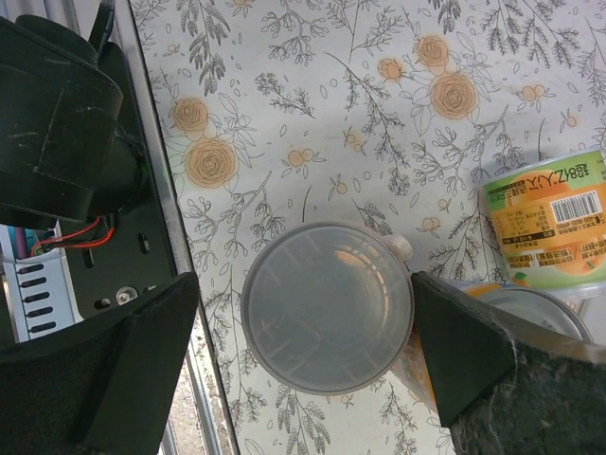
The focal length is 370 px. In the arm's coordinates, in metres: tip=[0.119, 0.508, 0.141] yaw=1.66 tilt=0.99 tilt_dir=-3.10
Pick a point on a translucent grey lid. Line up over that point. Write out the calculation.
Translucent grey lid: pixel (327, 296)
Where the gripper would land: (304, 278)
Offset right in the picture ≈ 0.007 m
Offset up in the picture ≈ -0.007 m
Picture right, in the arm's axes = (cos(yaw), sin(yaw)) = (cos(1.66), sin(1.66)) = (-0.089, 0.996)
Picture up, in the arm's axes = (-sin(yaw), cos(yaw)) = (-0.996, -0.089)
Move = offset right · picture right + offset up · picture up = 0.007 · (-0.089, 0.996) + (-0.007) · (-0.996, -0.089) = (0.006, 0.008) m
New position = tip + move = (0.119, 0.508) + (0.006, 0.008) = (0.125, 0.516) m
Length of the move = √(0.006² + 0.008²) = 0.010 m
Lined up before moving (within 0.02 m)? 0.010 < 0.02, so yes
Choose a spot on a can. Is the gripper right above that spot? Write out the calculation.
Can: pixel (545, 204)
Where the gripper would land: (304, 278)
Offset right in the picture ≈ 0.152 m
Offset up in the picture ≈ 0.043 m
Picture right, in the arm's axes = (cos(yaw), sin(yaw)) = (cos(1.66), sin(1.66)) = (-0.089, 0.996)
Picture up, in the arm's axes = (-sin(yaw), cos(yaw)) = (-0.996, -0.089)
Move = offset right · picture right + offset up · picture up = 0.152 · (-0.089, 0.996) + 0.043 · (-0.996, -0.089) = (-0.056, 0.148) m
New position = tip + move = (0.119, 0.508) + (-0.056, 0.148) = (0.063, 0.656) m
Length of the move = √((-0.056)² + 0.148²) = 0.158 m
Lined up (within 0.02 m)? 0.158 ≥ 0.02, so no
